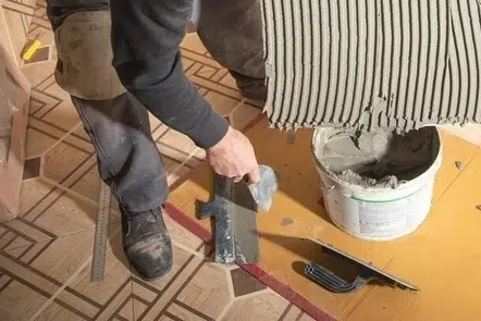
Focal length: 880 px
The metal ruler: how wide? 0.03 m.
How wide is the work boot at (147, 243), so I know how far to open the claw? 0.11 m.
Estimate the camera's range to the notched trowel at (360, 272). 1.96 m.
the white plastic bucket broader than 0.4 m
Reply YES or NO. NO.
Measure the white plastic bucket at (377, 200) to the metal ruler at (100, 234), straight line. 0.71 m.
What's the camera's distance to the work boot at (147, 243)? 2.03 m.
